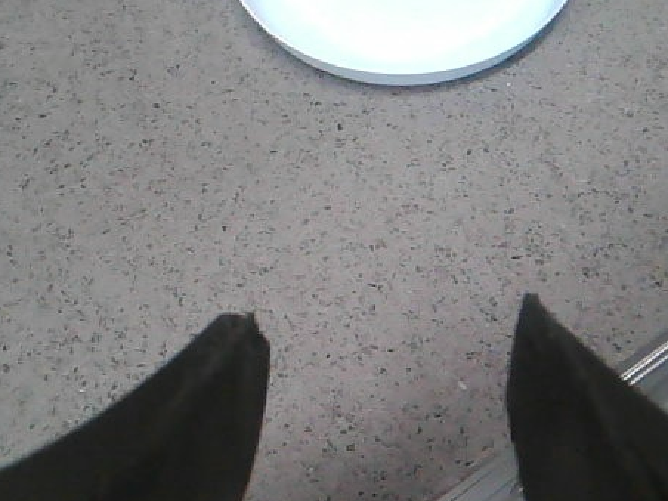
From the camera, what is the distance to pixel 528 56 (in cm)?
34.6

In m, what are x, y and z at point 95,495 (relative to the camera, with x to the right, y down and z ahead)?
(-0.022, 0.023, 0.072)

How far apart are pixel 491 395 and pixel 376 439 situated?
0.152 ft

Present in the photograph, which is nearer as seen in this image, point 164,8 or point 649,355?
point 649,355

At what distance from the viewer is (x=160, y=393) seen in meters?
0.094

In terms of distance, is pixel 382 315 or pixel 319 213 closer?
pixel 382 315

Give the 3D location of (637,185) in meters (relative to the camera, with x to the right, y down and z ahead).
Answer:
(0.134, -0.028, 0.310)

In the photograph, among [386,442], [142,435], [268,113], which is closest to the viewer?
[142,435]

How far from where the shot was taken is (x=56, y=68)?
0.367 m

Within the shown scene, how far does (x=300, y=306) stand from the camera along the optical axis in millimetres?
298

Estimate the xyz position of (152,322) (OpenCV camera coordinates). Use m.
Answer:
(-0.072, 0.029, 0.301)

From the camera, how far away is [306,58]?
341mm

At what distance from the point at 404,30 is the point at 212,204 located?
13.0 centimetres

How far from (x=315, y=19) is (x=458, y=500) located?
9.26 inches

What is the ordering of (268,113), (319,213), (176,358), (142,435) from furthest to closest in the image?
(268,113) > (319,213) > (176,358) > (142,435)

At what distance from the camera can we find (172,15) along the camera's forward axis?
0.377 meters

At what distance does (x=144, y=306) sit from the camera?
0.305m

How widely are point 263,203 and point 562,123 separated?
142 mm

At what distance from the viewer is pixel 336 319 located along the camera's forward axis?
0.966 ft

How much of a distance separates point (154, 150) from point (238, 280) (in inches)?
3.16

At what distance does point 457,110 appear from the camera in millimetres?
336

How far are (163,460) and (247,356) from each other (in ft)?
0.111

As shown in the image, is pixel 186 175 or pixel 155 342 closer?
pixel 155 342
